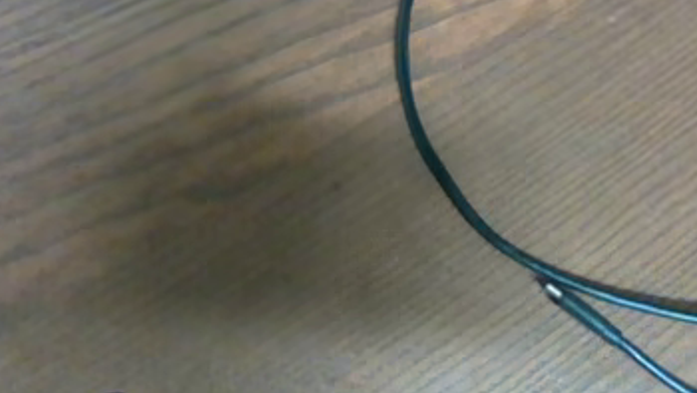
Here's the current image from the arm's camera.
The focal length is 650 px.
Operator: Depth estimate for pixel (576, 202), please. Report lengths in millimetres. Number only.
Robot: 245
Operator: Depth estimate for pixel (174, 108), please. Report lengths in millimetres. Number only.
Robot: 259
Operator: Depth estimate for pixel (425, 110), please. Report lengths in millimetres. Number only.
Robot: 257
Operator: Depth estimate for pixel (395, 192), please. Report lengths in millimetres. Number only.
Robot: 248
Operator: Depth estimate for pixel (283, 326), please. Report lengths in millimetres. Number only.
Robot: 236
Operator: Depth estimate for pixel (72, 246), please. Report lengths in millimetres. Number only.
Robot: 245
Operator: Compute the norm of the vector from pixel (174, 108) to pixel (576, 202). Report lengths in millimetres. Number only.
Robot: 158
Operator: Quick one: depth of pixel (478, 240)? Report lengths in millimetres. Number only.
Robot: 242
